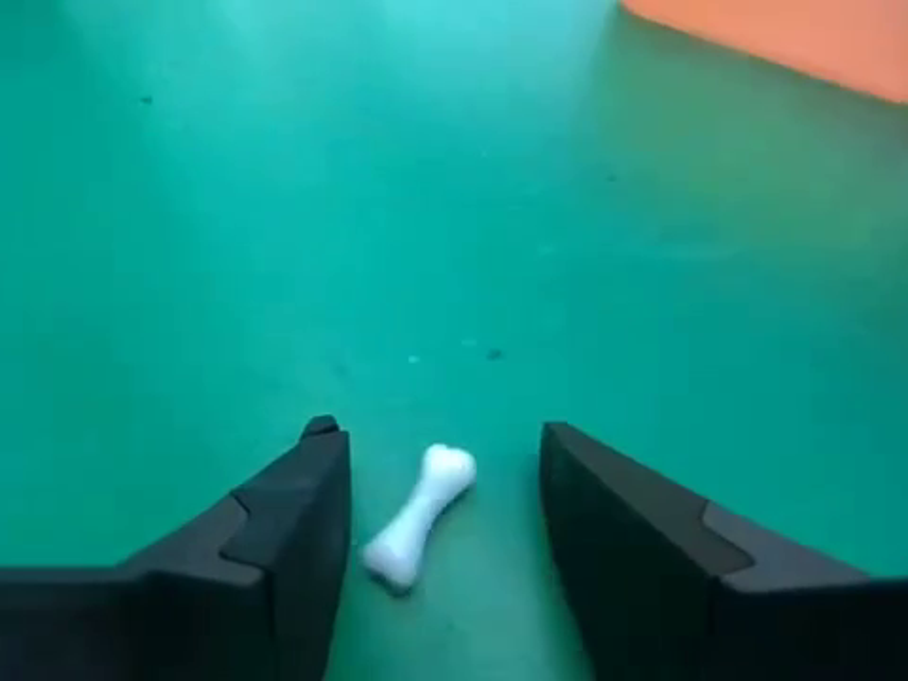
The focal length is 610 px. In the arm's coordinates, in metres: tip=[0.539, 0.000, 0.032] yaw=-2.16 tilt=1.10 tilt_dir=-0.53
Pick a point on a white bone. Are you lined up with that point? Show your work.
White bone: at (422, 513)
Where the gripper would land if it went straight down: (451, 447)
Error right in the image ≈ -0.006 m
Error up in the image ≈ -0.013 m
Image right, in the arm's axes = (cos(yaw), sin(yaw)) = (cos(-2.16), sin(-2.16)) = (-0.556, -0.831)
Image up, in the arm's axes = (-sin(yaw), cos(yaw)) = (0.831, -0.556)
Move = error right * image right + error up * image up = -0.006 * (-0.556, -0.831) + (-0.013) * (0.831, -0.556) = (-0.007, 0.012) m
New position = tip + move = (0.539, 0.000) + (-0.007, 0.012) = (0.532, 0.012) m
Length of the move = sqrt((-0.007)^2 + 0.012^2) = 0.014 m
Lined up (within 0.02 m)? 0.014 < 0.02, so yes
